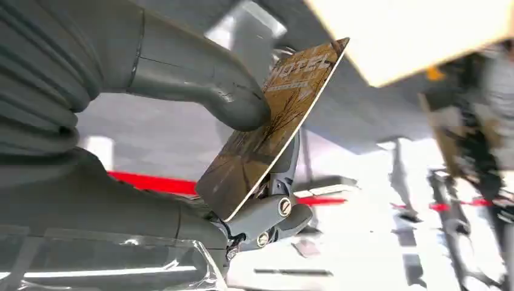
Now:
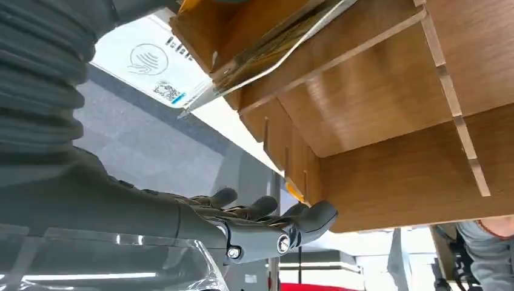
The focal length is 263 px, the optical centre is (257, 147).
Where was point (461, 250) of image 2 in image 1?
[471, 145]
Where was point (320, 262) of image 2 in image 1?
[324, 187]
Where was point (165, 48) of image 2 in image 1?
out of view
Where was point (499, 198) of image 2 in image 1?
out of view
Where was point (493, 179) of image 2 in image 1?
out of view
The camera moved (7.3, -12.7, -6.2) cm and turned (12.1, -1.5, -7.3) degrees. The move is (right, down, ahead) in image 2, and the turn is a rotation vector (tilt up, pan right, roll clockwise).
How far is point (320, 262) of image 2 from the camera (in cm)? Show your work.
In image 1: (324, 187)
Lens distortion: small
With the camera's turn undone = (324, 187) rotated by (-12.1, 1.5, 7.3) degrees = (326, 256)
Shift in x = 326 − 320 = 6 px, too small to triangulate
Depth ≈ 508.9 cm
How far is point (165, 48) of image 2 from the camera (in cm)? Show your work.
In image 1: out of view, so can't triangulate
Depth ≈ 19.4 cm
